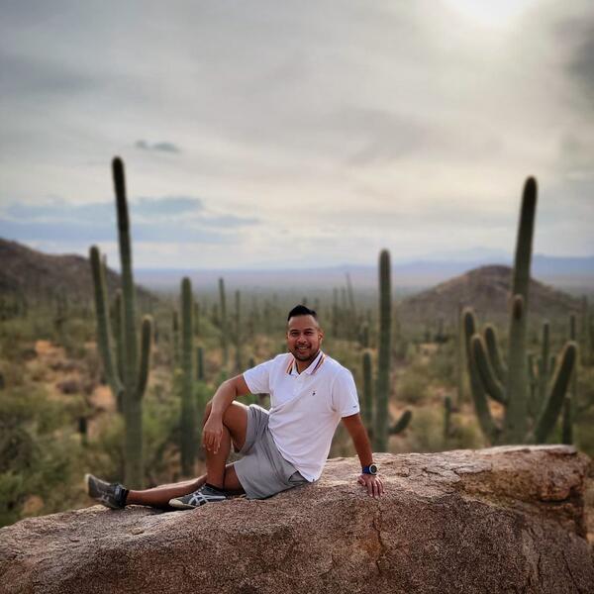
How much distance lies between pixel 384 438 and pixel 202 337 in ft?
76.6

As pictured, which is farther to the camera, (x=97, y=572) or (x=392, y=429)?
(x=392, y=429)

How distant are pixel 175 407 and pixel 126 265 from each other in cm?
636

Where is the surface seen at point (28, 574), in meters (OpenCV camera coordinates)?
(-1.78, 1.84, 3.44)

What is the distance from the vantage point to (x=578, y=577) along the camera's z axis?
432cm

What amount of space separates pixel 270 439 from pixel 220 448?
1.33 ft

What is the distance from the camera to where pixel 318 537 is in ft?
12.0

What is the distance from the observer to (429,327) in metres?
51.2

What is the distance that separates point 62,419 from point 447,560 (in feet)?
46.0

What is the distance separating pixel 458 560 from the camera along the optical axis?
3.78 m

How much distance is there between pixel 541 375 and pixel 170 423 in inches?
439

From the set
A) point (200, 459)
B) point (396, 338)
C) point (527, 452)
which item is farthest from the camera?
point (396, 338)

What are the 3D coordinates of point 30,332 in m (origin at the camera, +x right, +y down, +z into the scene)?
(-17.25, 2.27, 33.53)

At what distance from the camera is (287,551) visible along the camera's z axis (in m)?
3.55

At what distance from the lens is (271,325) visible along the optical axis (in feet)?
156

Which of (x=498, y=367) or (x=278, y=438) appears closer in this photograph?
(x=278, y=438)

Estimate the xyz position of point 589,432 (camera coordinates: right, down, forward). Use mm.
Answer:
(8695, 4016, 15414)

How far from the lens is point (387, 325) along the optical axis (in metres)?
12.1

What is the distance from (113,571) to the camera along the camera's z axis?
3371 millimetres

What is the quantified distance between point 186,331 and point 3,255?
66.1 m

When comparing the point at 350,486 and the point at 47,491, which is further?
the point at 47,491

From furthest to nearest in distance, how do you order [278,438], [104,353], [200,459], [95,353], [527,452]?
[95,353], [200,459], [104,353], [527,452], [278,438]

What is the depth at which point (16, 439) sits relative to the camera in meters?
11.3
